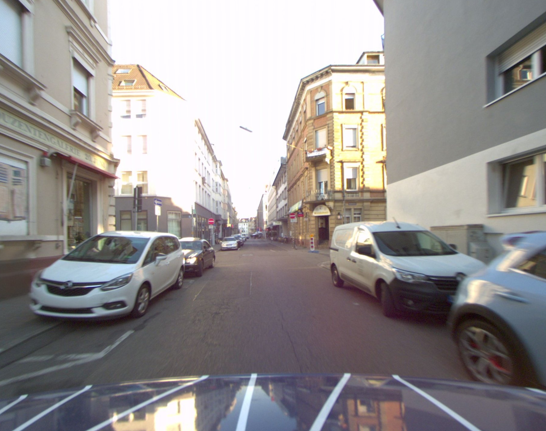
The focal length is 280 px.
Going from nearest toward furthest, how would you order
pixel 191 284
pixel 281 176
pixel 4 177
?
pixel 4 177 → pixel 191 284 → pixel 281 176

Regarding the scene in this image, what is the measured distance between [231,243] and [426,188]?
2045 centimetres

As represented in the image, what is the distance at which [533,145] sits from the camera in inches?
243

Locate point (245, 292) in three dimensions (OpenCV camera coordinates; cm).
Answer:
(-80, 216, 751)

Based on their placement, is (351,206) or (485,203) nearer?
(485,203)

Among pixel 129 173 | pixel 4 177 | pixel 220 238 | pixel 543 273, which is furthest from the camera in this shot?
pixel 220 238

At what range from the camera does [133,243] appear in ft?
19.6

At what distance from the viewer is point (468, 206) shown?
25.6 feet

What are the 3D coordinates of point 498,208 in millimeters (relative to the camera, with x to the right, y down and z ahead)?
(5467, -131, 7181)

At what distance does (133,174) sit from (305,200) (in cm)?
1713

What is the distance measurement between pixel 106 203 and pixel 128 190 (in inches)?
611

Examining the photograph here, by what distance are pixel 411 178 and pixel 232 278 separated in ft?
24.4

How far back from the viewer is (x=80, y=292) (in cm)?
416

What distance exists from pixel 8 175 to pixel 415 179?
12.1m

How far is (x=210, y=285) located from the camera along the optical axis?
8787 mm

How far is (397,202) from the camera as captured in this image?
11331mm

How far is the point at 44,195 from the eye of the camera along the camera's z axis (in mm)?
7576

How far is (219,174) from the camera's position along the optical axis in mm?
48115

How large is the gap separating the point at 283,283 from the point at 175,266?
3.50 m

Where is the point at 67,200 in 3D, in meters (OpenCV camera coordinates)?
(-6.37, -0.44, 8.13)

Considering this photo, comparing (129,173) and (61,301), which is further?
(129,173)

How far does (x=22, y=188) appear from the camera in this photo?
22.6 ft

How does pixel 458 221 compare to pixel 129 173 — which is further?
pixel 129 173
